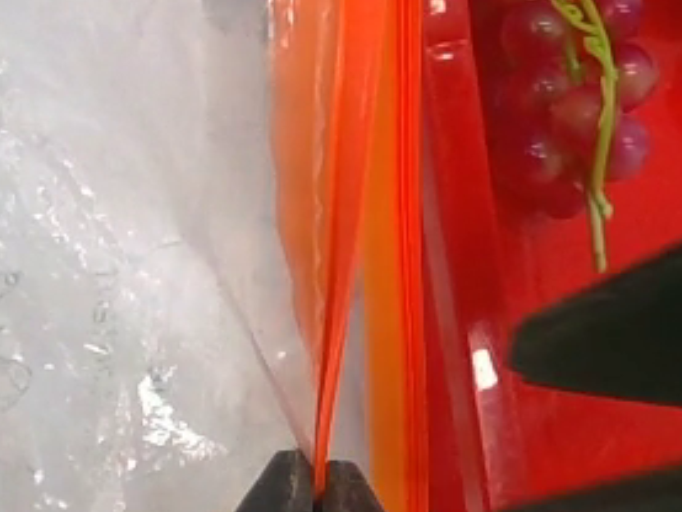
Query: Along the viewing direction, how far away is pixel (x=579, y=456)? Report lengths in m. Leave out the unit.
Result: 0.333
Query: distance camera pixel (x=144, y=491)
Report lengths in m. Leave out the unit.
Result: 0.278
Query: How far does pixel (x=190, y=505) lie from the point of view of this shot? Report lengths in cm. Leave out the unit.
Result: 28.3
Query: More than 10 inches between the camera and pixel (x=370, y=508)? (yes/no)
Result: no
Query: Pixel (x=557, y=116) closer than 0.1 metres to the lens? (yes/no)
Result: no
